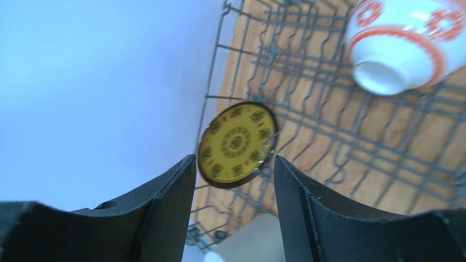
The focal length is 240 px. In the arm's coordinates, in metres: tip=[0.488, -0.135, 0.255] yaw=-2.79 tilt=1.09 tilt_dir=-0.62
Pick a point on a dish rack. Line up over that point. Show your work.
Dish rack: at (372, 144)
Spot straight below the gripper: (367, 141)
Error right in the image ≈ 0.006 m
Error up in the image ≈ -0.003 m
Image right, in the arm's axes = (cos(yaw), sin(yaw)) = (cos(-2.79), sin(-2.79)) = (-0.939, -0.344)
Image up, in the arm's axes = (-sin(yaw), cos(yaw)) = (0.344, -0.939)
Move = error right × image right + error up × image up = 0.006 × (-0.939, -0.344) + (-0.003) × (0.344, -0.939) = (-0.007, 0.001) m
New position = tip + move = (0.488, -0.135) + (-0.007, 0.001) = (0.481, -0.134) m
Distance to move = √((-0.007)² + 0.001²) = 0.007 m
Lined up before moving (within 0.02 m)? 0.007 < 0.02, so yes
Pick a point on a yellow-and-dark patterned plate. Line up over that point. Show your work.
Yellow-and-dark patterned plate: at (238, 141)
Spot straight below the gripper: (367, 141)
Error right in the image ≈ -0.169 m
Error up in the image ≈ -0.007 m
Image right, in the arm's axes = (cos(yaw), sin(yaw)) = (cos(-2.79), sin(-2.79)) = (-0.939, -0.344)
Image up, in the arm's axes = (-sin(yaw), cos(yaw)) = (0.344, -0.939)
Move = error right × image right + error up × image up = -0.169 × (-0.939, -0.344) + (-0.007) × (0.344, -0.939) = (0.156, 0.065) m
New position = tip + move = (0.488, -0.135) + (0.156, 0.065) = (0.644, -0.070) m
Distance to move = √(0.156² + 0.065²) = 0.169 m
Lined up before moving (within 0.02 m)? 0.169 ≥ 0.02, so no
